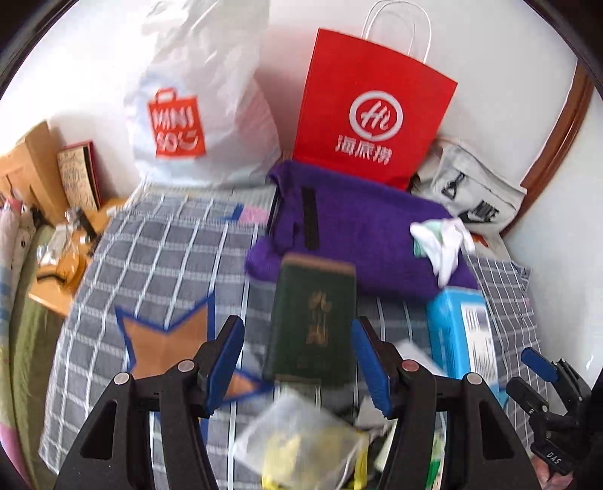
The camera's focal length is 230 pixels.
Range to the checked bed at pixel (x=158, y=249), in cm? About 27.0 cm.
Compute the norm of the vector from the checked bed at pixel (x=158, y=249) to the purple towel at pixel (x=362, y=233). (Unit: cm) About 29.9 cm.
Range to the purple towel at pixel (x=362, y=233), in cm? About 34.9 cm.
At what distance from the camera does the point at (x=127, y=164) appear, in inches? About 18.0 in.
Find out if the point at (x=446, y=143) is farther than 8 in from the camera Yes.
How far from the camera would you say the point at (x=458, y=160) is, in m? About 0.339 m.
